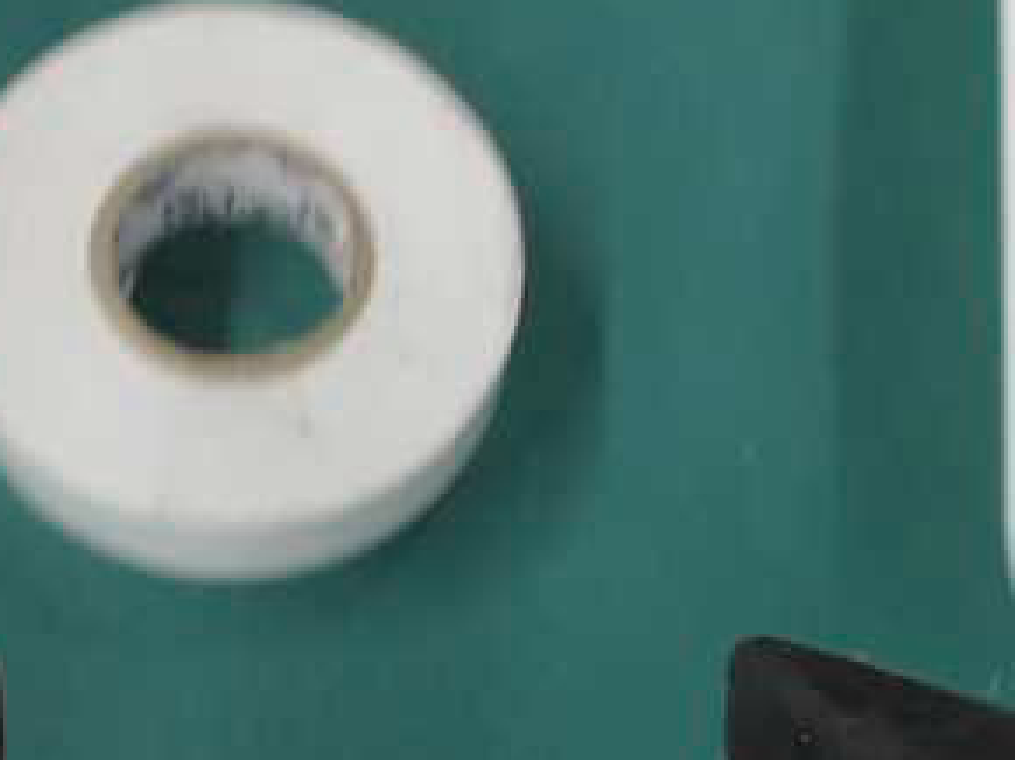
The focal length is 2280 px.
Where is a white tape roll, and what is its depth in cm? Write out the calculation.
Location: (194, 464)
Opposite edges: (229, 1), (229, 576)
Apparent size = 576 − 1 = 575 px
Real size ≈ 7.8 cm
Depth = focal length × real size ÷ apparent size = 2280 × 7.8 ÷ 575 = 30.9 cm
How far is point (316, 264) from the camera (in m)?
0.313
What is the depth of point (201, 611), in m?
0.295
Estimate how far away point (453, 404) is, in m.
0.286
